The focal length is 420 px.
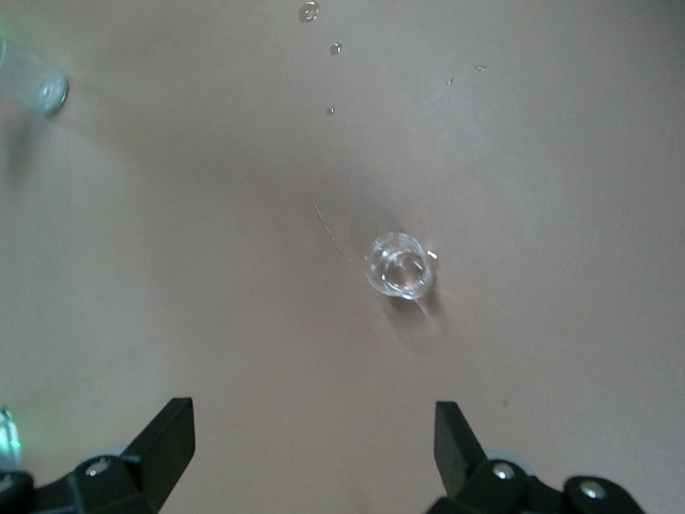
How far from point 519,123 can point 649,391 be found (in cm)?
23.2

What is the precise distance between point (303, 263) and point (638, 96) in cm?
31.8

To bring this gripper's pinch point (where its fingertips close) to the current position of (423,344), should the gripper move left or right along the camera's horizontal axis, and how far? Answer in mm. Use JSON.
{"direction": "right", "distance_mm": 78}

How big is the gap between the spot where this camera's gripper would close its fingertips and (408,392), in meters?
0.207

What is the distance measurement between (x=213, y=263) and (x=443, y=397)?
0.271 m

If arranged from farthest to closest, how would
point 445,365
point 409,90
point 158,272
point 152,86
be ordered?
point 152,86
point 158,272
point 409,90
point 445,365

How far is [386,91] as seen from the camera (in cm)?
41.0

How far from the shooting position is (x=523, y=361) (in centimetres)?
32.5

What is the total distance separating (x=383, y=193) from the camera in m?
0.392

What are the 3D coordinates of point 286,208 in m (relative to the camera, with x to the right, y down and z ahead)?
(-0.061, -0.052, 0.428)

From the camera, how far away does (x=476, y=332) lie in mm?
341

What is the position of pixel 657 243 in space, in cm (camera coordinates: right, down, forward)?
(23.4, -1.1, 30.7)

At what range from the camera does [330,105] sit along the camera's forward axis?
43.1cm

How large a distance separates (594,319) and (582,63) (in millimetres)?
215

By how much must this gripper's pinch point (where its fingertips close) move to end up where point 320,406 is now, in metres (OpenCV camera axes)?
(-0.012, 0.075, 0.214)

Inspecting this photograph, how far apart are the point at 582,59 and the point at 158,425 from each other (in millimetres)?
407

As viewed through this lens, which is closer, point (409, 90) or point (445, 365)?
point (445, 365)

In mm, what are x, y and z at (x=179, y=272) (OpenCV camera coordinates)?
(-186, 15, 463)

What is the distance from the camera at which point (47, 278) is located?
0.540 m

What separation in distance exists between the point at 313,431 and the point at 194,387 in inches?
5.54

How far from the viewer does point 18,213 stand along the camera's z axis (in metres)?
0.585

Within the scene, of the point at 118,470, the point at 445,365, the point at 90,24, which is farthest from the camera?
the point at 90,24

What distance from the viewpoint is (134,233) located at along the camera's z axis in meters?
0.498

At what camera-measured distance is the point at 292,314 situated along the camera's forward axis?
0.404m

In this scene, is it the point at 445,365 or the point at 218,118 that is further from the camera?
the point at 218,118

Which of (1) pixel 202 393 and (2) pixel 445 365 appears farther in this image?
(1) pixel 202 393

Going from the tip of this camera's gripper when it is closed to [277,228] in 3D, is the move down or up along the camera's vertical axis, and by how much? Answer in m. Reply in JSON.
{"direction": "up", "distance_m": 0.091}
